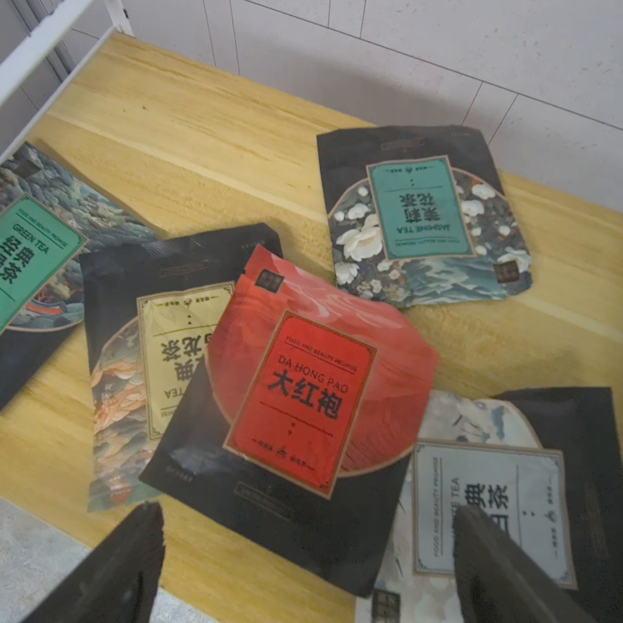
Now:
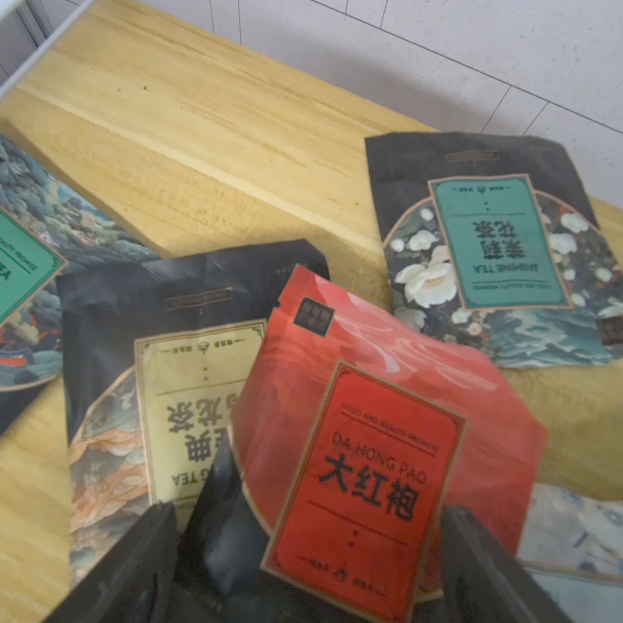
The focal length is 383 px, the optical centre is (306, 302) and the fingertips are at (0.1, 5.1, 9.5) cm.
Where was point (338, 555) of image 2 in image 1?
[280, 439]
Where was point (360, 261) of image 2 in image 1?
[310, 230]
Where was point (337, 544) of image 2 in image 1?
[280, 431]
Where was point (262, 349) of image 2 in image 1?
[231, 302]
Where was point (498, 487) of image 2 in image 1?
[401, 396]
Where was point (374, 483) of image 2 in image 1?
[308, 390]
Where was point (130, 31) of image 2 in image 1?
[132, 64]
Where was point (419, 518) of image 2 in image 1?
[342, 417]
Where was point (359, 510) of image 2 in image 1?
[296, 408]
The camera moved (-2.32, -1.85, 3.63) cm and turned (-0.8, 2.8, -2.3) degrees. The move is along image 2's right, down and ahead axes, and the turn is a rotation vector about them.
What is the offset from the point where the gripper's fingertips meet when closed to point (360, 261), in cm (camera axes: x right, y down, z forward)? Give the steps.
In image 1: (310, 230)
Lens distortion: small
Without the rotation = (310, 230) rotated by (0.8, -2.8, 2.3) degrees = (294, 224)
Parallax in x = 294 - 360 = -66 px
Pixels from centre = 294 - 306 = -12 px
Depth = (focal length * move right - pixels from centre * move ahead) / parallax = (383 * (-2.32) - (-12) * 3.63) / (-66) = (-888.56 - (-43.56)) / (-66) = -845 / (-66) = 12.8 cm
Right of the camera = (x - centre x) * depth / focal length = (360 - 306) * 12.8 / 383 = 1.8 cm
Down from the camera = (y - centre y) * depth / focal length = (261 - 302) * 12.8 / 383 = -1.4 cm
From the fingertips = (right, down, depth) - fingertips = (1.8, -1.4, 12.8) - (0.1, 5.1, 9.5) = (1.7, -6.5, 3.3) cm
Would closing now pinch that exact spot? no
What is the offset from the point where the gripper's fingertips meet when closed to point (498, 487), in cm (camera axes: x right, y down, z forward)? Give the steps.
In image 1: (401, 396)
Lens distortion: small
Without the rotation = (401, 396) rotated by (0.8, -2.8, 2.3) degrees = (377, 393)
Parallax in x = 377 - 498 = -121 px
Pixels from centre = 377 - 306 = 71 px
Depth = (focal length * move right - pixels from centre * move ahead) / parallax = (383 * (-2.32) - 71 * 3.63) / (-121) = (-888.56 - 257.73) / (-121) = -1146.29 / (-121) = 9.5 cm
Right of the camera ≈ 4.8 cm
Down from the camera ≈ 4.3 cm
From the fingertips = (right, down, depth) - fingertips = (4.8, 4.3, 9.5) - (0.1, 5.1, 9.5) = (4.7, -0.8, 0.0) cm
Would closing now pinch that exact spot? maybe
